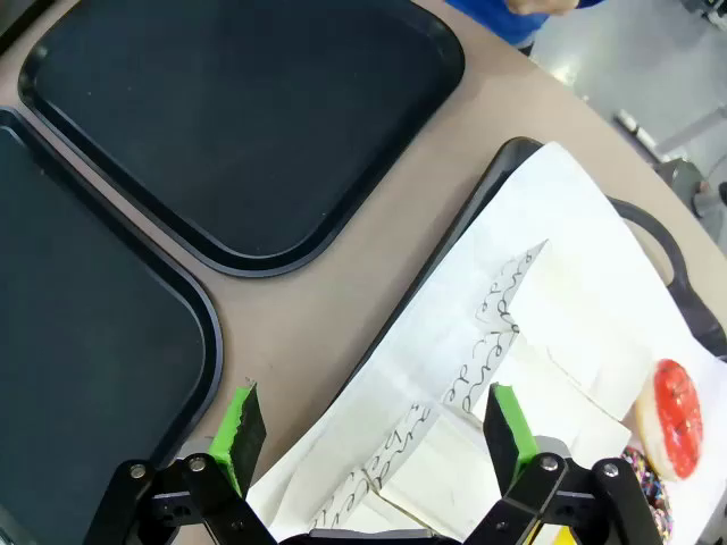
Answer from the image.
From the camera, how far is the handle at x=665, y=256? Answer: ~300 millimeters
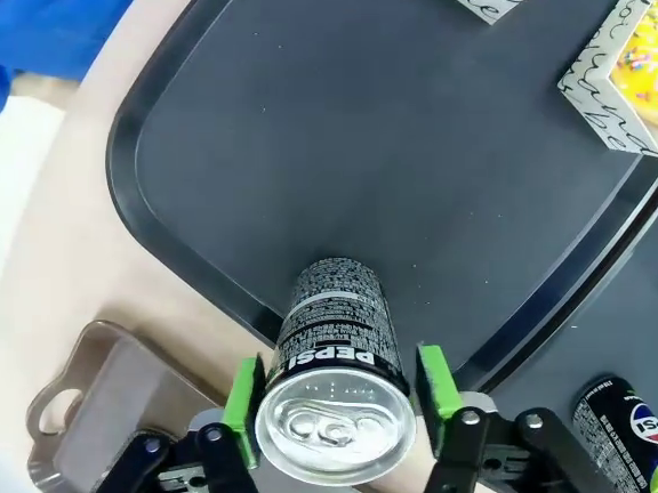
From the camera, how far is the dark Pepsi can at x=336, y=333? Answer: ~126 millimeters
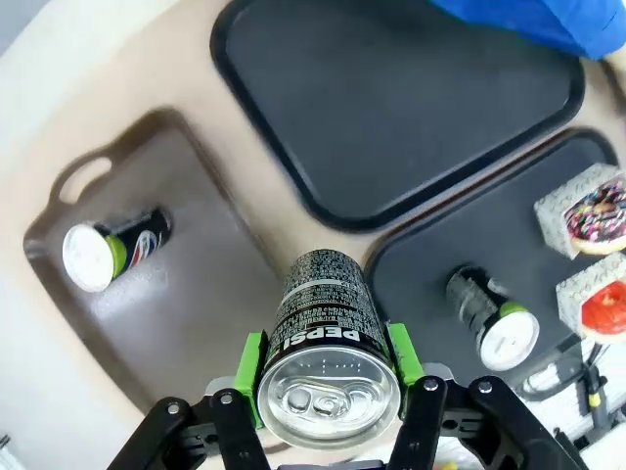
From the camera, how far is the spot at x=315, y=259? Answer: ~182 millimeters
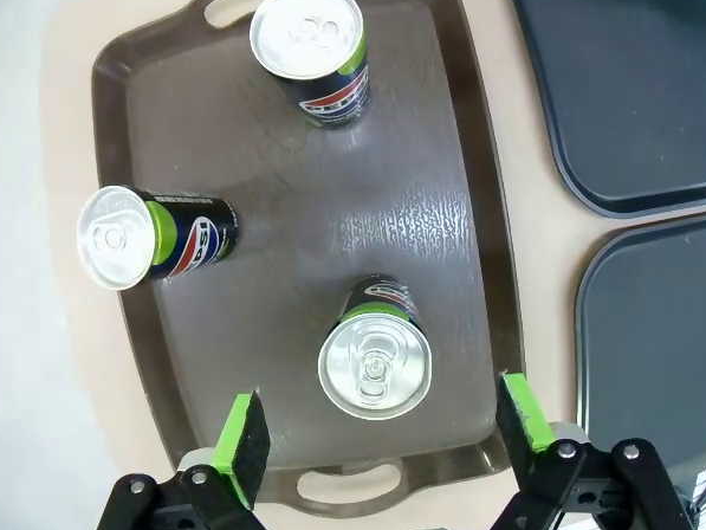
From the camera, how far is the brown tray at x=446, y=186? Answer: ~289 millimeters
